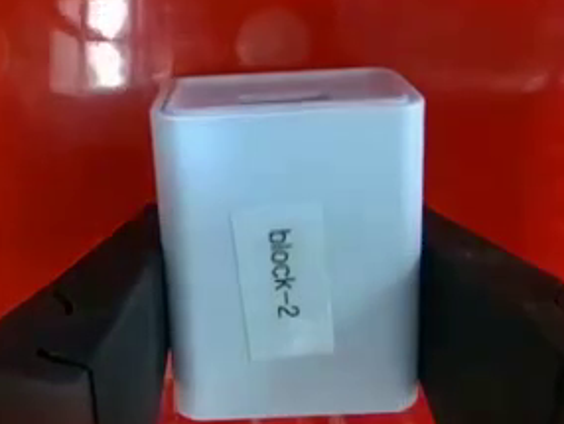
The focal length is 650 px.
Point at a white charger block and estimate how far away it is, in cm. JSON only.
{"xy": [288, 146], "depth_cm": 8.3}
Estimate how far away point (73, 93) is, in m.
0.111
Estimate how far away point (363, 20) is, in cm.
10.9
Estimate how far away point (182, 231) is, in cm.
8.7
